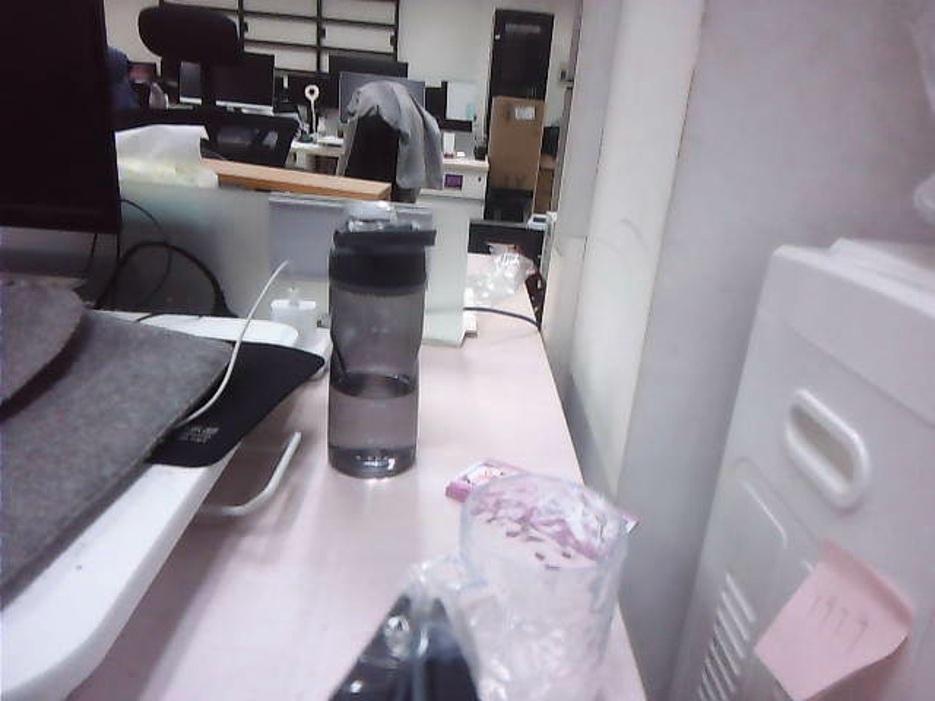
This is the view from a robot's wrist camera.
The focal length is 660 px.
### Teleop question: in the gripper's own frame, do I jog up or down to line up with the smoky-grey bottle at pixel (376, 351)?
down

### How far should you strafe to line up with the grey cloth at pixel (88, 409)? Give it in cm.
23.4 cm to the left

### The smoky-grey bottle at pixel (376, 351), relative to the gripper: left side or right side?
left

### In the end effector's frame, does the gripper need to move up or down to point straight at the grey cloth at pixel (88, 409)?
down

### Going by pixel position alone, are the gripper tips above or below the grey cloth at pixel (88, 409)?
below

